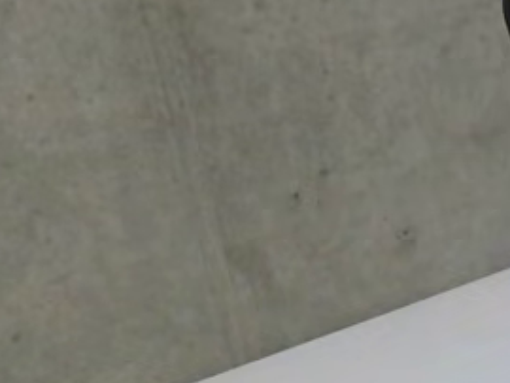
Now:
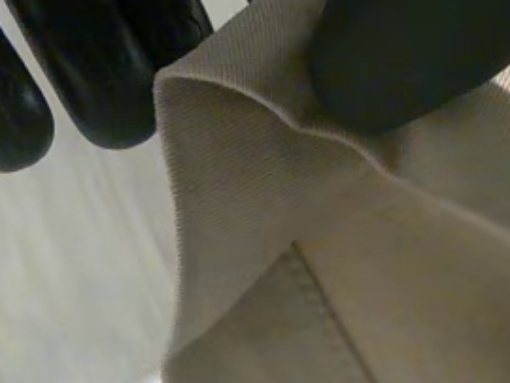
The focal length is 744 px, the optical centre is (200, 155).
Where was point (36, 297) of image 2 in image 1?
[99, 275]
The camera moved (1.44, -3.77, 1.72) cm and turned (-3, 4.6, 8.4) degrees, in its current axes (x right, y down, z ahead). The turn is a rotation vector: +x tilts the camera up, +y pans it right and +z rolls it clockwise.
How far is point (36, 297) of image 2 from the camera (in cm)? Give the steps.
In image 1: (99, 275)
Lens distortion: small
Without the rotation = (99, 275) rotated by (3, -4.6, -8.4) degrees = (55, 255)
Disparity in y = 255 - 297 = -42 px
Pixels from centre = 255 - 155 = 100 px
Depth = (focal length * move down - pixels from centre * move ahead) / disparity = (744 * (-3.77) - 100 * 1.72) / (-42) = (-2804.88 - 172) / (-42) = -2976.88 / (-42) = 70.9 cm
